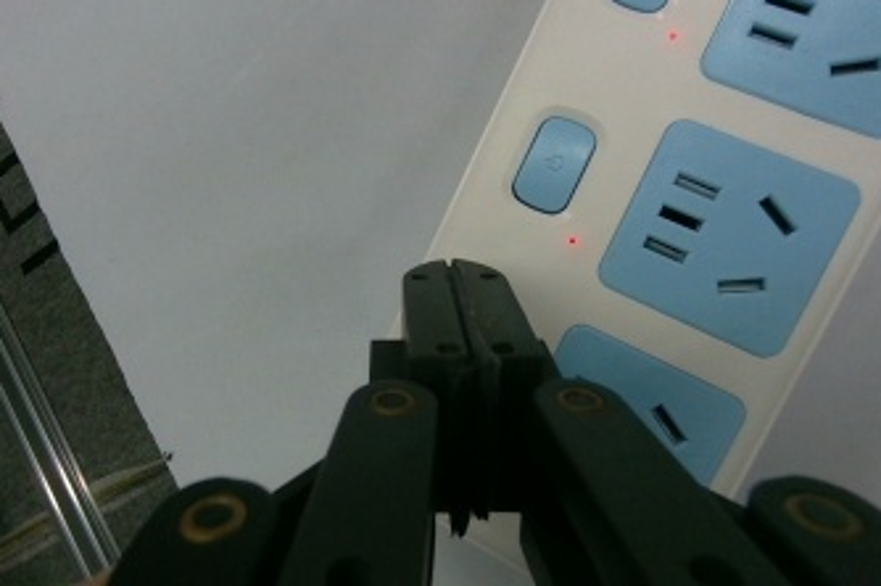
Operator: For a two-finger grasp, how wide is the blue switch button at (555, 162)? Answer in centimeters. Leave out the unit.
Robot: 1.1
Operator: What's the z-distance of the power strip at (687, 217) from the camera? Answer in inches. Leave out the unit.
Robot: 4.1
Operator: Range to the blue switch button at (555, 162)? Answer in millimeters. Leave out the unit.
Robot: 111
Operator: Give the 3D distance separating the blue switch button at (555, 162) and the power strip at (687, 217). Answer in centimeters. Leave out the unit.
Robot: 2.6
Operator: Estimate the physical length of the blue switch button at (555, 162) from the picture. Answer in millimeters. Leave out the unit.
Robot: 18
